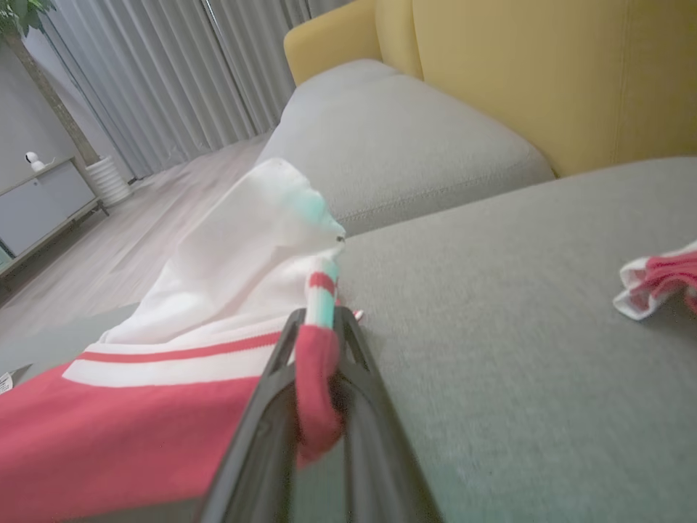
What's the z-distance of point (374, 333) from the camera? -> 243 mm
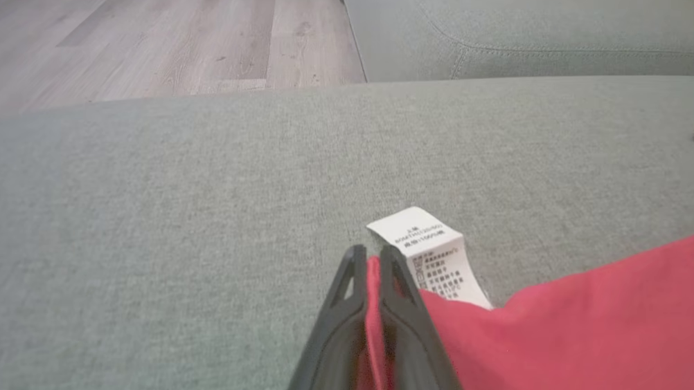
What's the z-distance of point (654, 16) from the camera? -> 443 mm
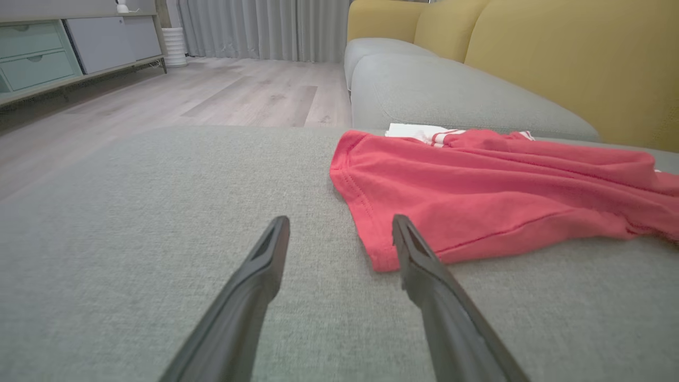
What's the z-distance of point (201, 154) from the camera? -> 303 mm
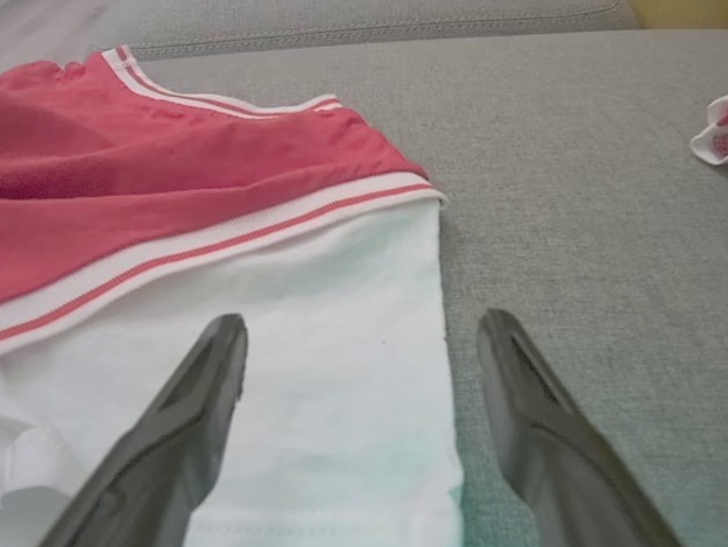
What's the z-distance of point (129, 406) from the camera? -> 146 mm
